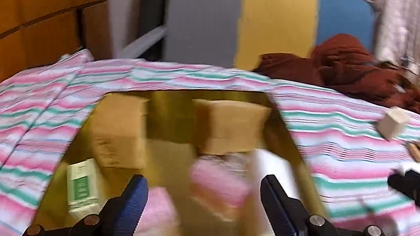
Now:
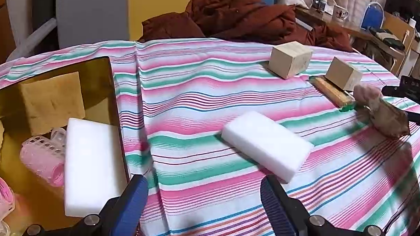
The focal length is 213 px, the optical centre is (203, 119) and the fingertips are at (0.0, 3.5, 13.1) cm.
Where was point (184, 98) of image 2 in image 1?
[326, 146]
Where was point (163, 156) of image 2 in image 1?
[323, 194]
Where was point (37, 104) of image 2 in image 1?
[225, 127]
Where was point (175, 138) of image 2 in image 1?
[326, 181]
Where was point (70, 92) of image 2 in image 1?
[255, 123]
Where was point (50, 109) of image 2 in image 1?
[234, 134]
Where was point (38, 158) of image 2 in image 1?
[225, 180]
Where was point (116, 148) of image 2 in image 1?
[296, 183]
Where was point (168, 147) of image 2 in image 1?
[324, 188]
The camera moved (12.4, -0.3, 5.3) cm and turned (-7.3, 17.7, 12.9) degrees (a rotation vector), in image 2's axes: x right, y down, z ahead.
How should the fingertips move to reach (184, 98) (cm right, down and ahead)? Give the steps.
Same point in image 1: (326, 146)
Lens distortion: too large to triangulate
Depth by eye ~ 28.3 cm
Right of the camera = (x - centre x) * depth / focal length = (184 - 203) * 28.3 / 213 = -2.5 cm
Down from the camera = (y - centre y) * depth / focal length = (98 - 119) * 28.3 / 213 = -2.8 cm
From the fingertips = (right, down, depth) - fingertips = (-2.5, -2.8, 28.3) - (0.0, 3.5, 13.1) = (-2.5, -6.3, 15.2) cm
Would the fingertips close on that exact spot? no
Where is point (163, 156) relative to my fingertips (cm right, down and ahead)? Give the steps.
Same point in image 1: (323, 194)
Lens distortion: too large to triangulate
Depth by eye ~ 21.0 cm
Right of the camera ~ -4.1 cm
Down from the camera ~ 3.7 cm
From the fingertips = (right, down, depth) - fingertips = (-4.1, 3.7, 21.0) - (0.0, 3.5, 13.1) = (-4.1, 0.2, 7.9) cm
Would the fingertips close on that exact spot? no
